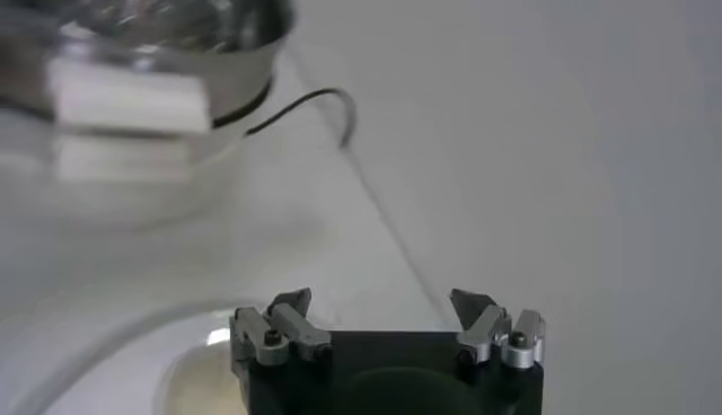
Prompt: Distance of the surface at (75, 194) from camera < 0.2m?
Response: No.

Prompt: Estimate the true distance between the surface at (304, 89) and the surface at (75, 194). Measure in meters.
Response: 0.320m.

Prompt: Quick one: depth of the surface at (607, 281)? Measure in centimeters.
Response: 36.4cm.

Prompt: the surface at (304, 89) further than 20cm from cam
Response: Yes.

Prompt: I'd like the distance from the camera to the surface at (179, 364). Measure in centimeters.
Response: 31.3cm.

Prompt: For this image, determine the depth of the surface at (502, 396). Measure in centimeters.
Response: 13.1cm.

